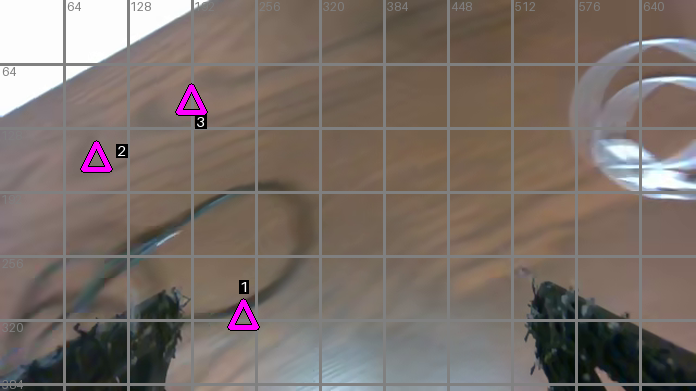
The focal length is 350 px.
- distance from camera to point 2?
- Around 35.4 centimeters.
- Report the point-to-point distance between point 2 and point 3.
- Around 11.7 centimeters.
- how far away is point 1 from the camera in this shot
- Around 32.3 centimeters.
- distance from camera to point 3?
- Around 34.2 centimeters.
